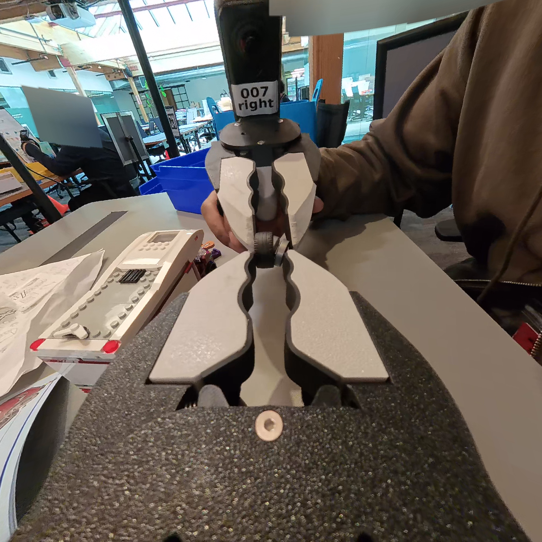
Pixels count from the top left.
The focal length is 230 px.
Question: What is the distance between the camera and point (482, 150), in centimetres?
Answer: Estimated at 27.7 centimetres.

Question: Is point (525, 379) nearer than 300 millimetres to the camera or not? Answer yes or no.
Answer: Yes.

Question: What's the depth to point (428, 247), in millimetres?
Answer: Close to 1532 millimetres.

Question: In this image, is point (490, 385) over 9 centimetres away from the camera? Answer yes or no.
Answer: Yes.

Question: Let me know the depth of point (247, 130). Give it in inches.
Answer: I'd estimate 8.0 inches.

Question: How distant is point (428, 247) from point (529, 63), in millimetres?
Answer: Estimated: 1556 millimetres.

